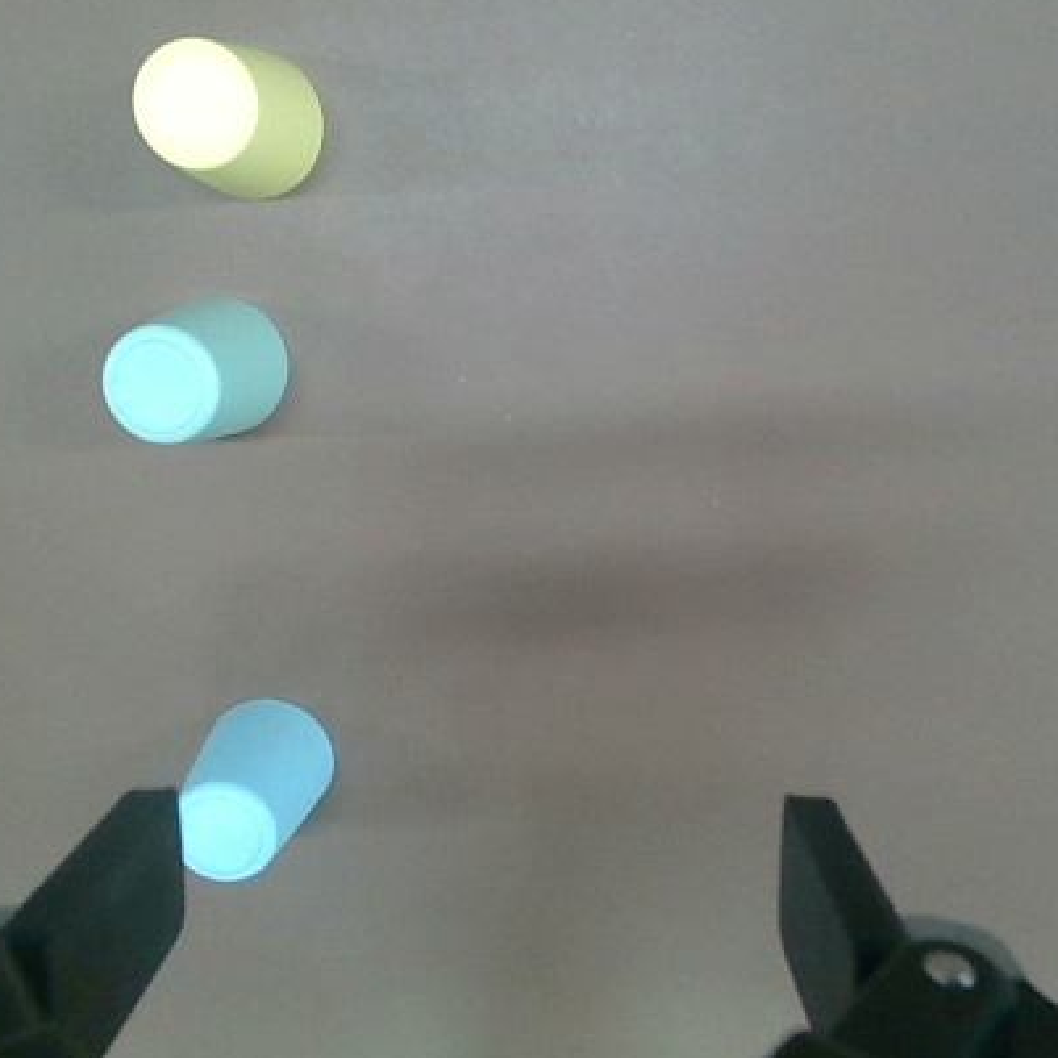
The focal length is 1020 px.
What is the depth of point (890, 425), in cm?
55.7
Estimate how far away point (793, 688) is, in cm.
58.7
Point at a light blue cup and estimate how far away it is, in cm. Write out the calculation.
Pixel: (198, 372)
Edges: (178, 308), (211, 438)
Span in pixels = √((211 − 178)² + (438 − 308)²) = 134 px
Actual span ≈ 6.4 cm
Distance from the camera = focal length × actual span ÷ span in pixels = 1020 × 6.4 ÷ 134 = 48.7 cm
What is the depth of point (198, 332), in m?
0.479
